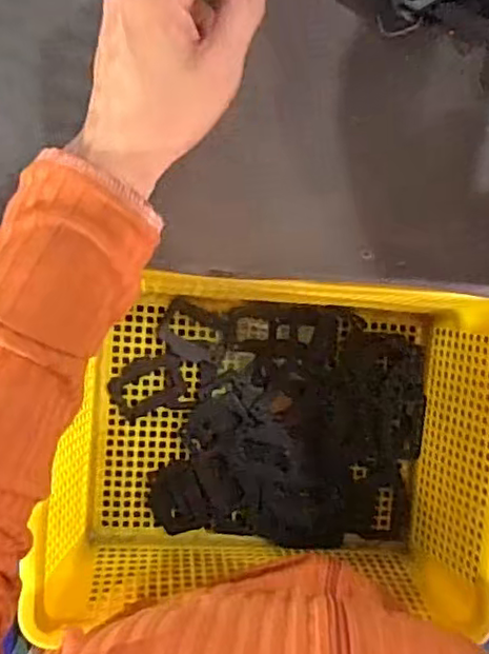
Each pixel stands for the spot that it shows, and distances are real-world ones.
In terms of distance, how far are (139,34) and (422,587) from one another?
0.403 metres

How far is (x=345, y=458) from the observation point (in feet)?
1.691

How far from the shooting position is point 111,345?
0.488 m

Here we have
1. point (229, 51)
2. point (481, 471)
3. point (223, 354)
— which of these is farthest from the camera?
point (223, 354)

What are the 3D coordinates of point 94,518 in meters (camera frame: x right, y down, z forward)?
(-0.113, 0.144, 0.498)

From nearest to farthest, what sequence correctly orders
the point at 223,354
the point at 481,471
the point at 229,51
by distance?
the point at 229,51, the point at 481,471, the point at 223,354

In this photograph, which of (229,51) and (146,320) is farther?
(146,320)

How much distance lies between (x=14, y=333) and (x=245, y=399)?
9.05 inches

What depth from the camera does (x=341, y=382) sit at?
509 mm

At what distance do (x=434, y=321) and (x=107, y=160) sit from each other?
304 mm

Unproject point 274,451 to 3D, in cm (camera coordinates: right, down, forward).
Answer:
(2.3, 9.4, 50.3)

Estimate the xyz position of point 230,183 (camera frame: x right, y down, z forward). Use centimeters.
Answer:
(-0.7, -7.8, 36.3)

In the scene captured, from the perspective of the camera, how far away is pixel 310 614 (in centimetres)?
28.5

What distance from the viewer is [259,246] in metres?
0.371

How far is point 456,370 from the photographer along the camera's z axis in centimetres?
48.1

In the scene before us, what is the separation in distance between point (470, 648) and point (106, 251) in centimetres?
23.3

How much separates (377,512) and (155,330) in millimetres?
226

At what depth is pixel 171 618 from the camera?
28.6 centimetres

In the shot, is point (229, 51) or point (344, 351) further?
point (344, 351)

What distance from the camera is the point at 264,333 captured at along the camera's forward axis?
497 mm

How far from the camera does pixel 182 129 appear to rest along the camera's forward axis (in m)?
0.302

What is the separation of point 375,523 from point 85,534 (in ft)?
0.735

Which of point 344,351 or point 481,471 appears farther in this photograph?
point 344,351
